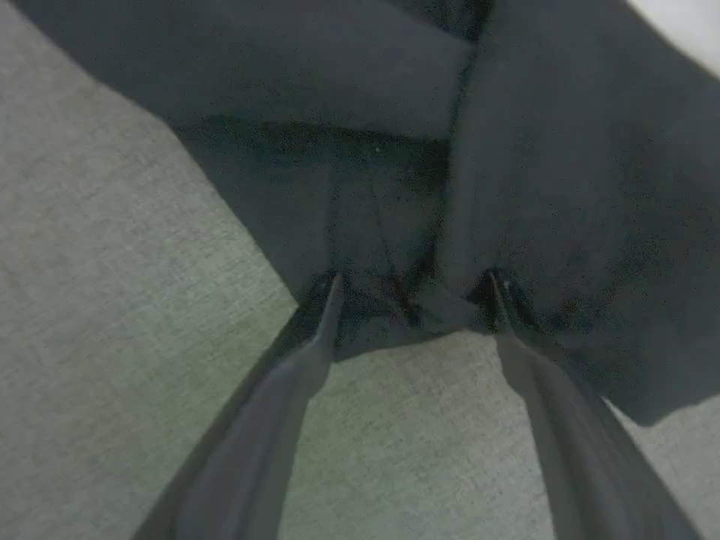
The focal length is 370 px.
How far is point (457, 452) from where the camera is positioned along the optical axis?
120 mm

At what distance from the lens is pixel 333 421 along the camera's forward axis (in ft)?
0.377

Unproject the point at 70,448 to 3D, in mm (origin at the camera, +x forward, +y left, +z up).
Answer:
(117, 86, -54)

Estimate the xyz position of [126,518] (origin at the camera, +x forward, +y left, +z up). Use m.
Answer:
(0.122, 0.073, -0.078)

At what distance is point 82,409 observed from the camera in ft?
0.375

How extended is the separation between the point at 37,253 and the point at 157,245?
1.31 inches

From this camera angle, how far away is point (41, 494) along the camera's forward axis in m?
0.121

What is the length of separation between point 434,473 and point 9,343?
132 millimetres

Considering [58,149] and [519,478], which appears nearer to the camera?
[58,149]

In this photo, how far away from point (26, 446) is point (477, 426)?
13.7cm

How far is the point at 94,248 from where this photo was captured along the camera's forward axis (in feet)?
0.343

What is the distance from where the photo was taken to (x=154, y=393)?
0.370 feet

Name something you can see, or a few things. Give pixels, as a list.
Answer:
- garment (598, 224)

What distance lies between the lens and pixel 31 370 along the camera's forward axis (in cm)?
11.2

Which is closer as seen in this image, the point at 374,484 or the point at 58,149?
the point at 58,149

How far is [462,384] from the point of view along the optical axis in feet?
0.369
